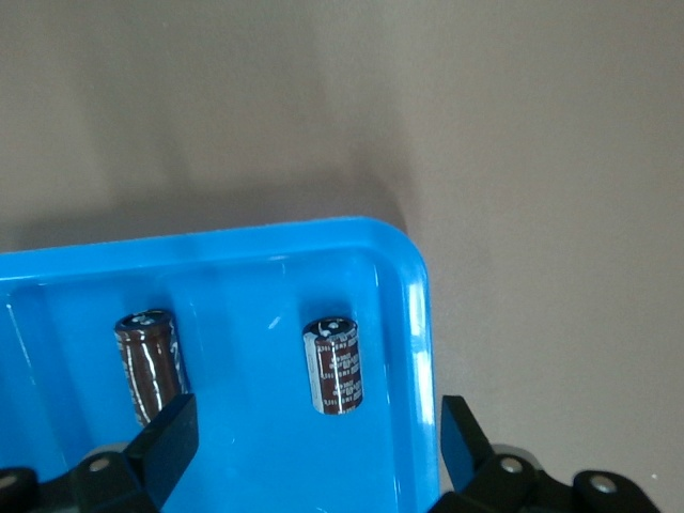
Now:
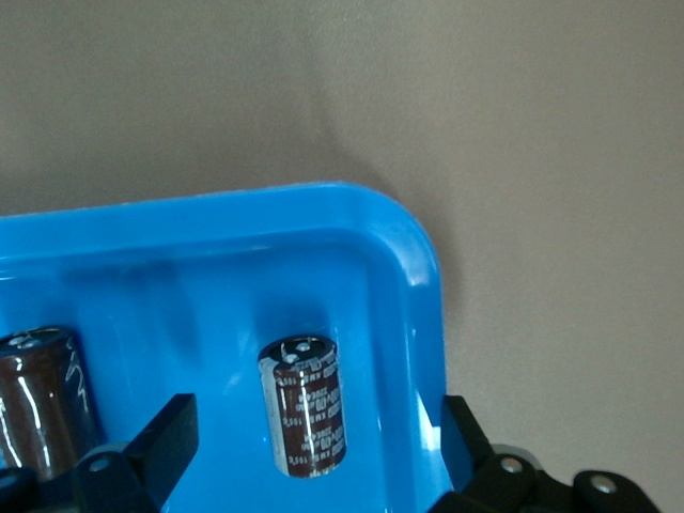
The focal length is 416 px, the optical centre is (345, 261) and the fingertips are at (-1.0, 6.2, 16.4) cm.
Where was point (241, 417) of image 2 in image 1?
[287, 374]
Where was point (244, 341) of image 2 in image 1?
[291, 320]
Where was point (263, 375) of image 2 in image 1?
[306, 344]
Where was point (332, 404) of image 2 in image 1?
[354, 364]
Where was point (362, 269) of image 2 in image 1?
[375, 272]
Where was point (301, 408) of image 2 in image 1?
[333, 367]
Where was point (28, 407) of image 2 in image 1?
[147, 364]
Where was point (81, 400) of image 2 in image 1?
[177, 360]
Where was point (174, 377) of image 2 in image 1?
[240, 346]
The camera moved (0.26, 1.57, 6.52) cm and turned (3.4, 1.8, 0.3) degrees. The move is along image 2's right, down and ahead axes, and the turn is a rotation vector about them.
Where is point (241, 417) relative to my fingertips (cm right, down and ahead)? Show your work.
Same point in image 1: (287, 374)
Lens distortion: small
Corrected for the turn = (287, 374) rotated by (-3.4, -1.8, -0.3) degrees = (273, 402)
Shift in x = 273 − 241 = 32 px
Pixels from centre = 273 − 345 = -72 px
Depth = (focal length × move right − pixels from centre × move ahead) / shift = (416 × 0.26 − (-72) × 6.52) / 32 = (108.16 − (-469.44)) / 32 = 577.6 / 32 = 18.1 cm
Right of the camera = (x − centre x) × depth / focal length = (241 − 345) × 18.1 / 416 = -4.5 cm
Down from the camera = (y − centre y) × depth / focal length = (417 − 261) × 18.1 / 416 = 6.8 cm
Offset = (right, down, depth) − fingertips = (-4.5, 6.8, 18.1) − (-1.0, 6.2, 16.4) = (-3.5, 0.6, 1.7) cm
Between the fingers? no
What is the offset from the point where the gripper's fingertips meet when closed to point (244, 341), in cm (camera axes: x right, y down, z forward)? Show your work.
Same point in image 1: (291, 320)
Lens distortion: small
Corrected for the turn = (291, 320) rotated by (-3.4, -1.8, -0.3) degrees = (277, 346)
Shift in x = 277 − 244 = 33 px
Pixels from centre = 277 − 345 = -68 px
Depth = (focal length × move right − pixels from centre × move ahead) / shift = (416 × 0.26 − (-68) × 6.52) / 33 = (108.16 − (-443.36)) / 33 = 551.52 / 33 = 16.7 cm
Right of the camera = (x − centre x) × depth / focal length = (244 − 345) × 16.7 / 416 = -4.1 cm
Down from the camera = (y − centre y) × depth / focal length = (341 − 261) × 16.7 / 416 = 3.2 cm
Offset = (right, down, depth) − fingertips = (-4.1, 3.2, 16.7) − (-1.0, 6.2, 16.4) = (-3.1, -3.0, 0.3) cm
Between the fingers? no
